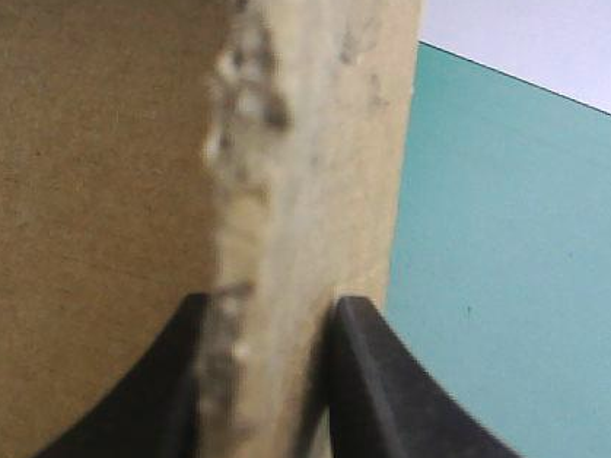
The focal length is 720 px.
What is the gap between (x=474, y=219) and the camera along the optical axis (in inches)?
21.93

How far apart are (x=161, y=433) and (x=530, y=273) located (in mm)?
488

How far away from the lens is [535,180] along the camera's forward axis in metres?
0.57

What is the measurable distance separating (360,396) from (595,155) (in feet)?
1.78

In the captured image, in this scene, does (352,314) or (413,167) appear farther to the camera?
(413,167)

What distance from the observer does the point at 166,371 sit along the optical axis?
93 mm

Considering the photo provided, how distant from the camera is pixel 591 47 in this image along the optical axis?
1715 millimetres

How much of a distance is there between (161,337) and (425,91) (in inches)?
21.56

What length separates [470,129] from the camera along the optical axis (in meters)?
0.60

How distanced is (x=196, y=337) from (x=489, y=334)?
17.18 inches

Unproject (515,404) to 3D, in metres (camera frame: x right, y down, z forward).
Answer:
(0.135, 0.112, 0.489)

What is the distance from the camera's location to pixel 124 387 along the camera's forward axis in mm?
90

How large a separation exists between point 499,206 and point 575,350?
11.8 cm

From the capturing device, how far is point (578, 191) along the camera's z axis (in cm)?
56.9

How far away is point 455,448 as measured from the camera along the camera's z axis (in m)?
0.08

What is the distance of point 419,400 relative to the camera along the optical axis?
9.0cm

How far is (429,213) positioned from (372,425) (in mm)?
479

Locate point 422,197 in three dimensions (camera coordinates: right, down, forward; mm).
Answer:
(91, -25, 566)

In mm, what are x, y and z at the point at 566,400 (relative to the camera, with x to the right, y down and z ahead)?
(167, 109, 490)
